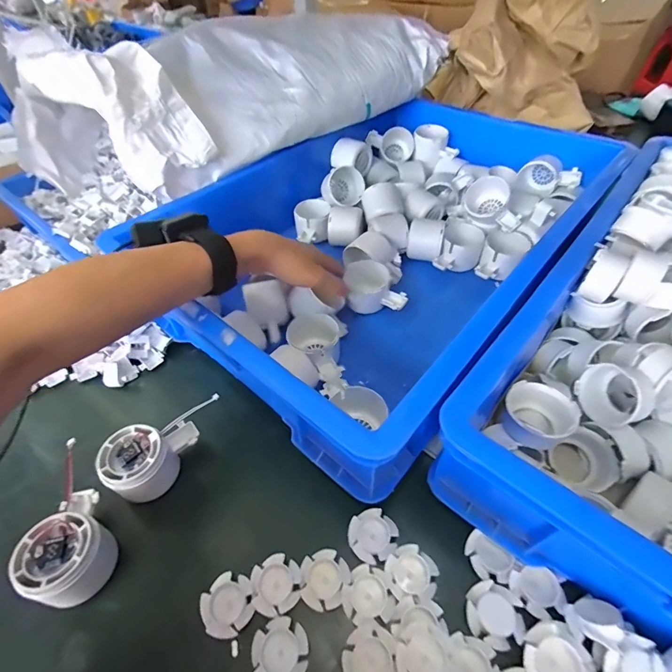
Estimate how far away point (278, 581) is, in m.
0.298
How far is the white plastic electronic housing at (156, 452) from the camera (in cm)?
36.4
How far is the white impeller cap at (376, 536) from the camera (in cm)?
32.4
